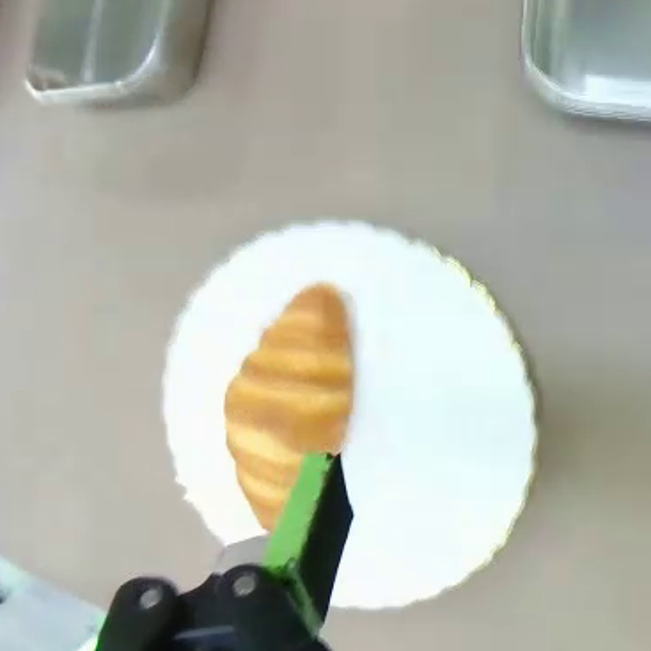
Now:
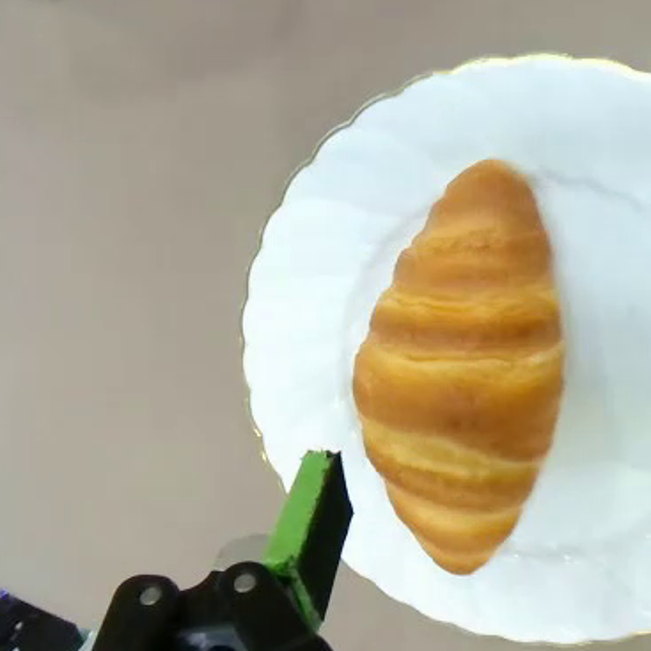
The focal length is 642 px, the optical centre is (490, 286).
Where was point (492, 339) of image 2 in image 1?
[309, 384]
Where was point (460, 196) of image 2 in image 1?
[301, 299]
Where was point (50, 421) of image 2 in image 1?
[30, 405]
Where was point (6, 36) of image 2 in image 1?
[46, 129]
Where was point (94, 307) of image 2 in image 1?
[79, 331]
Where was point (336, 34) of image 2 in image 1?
[253, 189]
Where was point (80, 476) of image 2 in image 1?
[44, 448]
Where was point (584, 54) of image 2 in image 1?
[390, 223]
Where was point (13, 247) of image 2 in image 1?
[28, 278]
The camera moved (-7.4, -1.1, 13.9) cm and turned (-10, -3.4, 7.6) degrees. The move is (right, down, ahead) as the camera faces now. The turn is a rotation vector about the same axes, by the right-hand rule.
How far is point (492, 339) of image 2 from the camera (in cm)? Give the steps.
In image 1: (309, 384)
Lens distortion: too large to triangulate
Estimated depth ≈ 18.9 cm
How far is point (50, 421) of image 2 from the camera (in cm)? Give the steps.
In image 1: (30, 405)
Lens distortion: too large to triangulate
Estimated depth ≈ 28.8 cm
